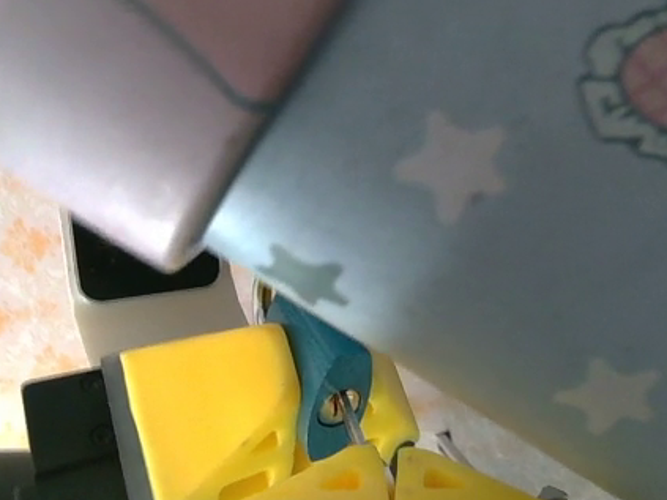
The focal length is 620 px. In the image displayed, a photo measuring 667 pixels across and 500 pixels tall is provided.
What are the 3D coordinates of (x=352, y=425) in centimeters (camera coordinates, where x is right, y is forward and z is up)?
(0.4, 11.1, -3.1)

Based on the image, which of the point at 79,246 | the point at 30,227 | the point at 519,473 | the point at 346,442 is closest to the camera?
the point at 346,442

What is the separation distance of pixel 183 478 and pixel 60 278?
2.150 feet

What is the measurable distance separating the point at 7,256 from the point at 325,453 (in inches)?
27.01

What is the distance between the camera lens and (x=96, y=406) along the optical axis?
16.7cm

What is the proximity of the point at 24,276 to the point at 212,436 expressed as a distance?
671mm

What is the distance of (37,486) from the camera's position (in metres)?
0.159

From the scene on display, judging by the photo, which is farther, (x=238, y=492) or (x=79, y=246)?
(x=79, y=246)

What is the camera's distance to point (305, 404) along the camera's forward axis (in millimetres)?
108

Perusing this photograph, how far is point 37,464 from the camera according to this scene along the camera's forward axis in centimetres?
15.9

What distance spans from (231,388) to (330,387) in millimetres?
18

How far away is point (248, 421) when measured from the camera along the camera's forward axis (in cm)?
10.9

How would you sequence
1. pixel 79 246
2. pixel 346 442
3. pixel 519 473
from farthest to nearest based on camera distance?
pixel 519 473 > pixel 79 246 > pixel 346 442

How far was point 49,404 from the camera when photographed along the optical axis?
0.165 meters

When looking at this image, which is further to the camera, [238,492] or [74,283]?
[74,283]

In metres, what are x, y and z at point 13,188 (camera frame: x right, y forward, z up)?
(-0.345, 0.703, 0.067)

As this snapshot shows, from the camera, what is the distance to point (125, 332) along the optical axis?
185 mm

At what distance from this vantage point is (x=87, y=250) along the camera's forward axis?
18.3 cm

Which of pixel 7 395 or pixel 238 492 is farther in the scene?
pixel 7 395

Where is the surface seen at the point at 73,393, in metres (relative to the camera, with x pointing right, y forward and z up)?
(-0.067, 0.166, -0.037)

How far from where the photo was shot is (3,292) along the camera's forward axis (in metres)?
0.703

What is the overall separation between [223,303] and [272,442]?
8.8 centimetres

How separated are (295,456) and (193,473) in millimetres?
19
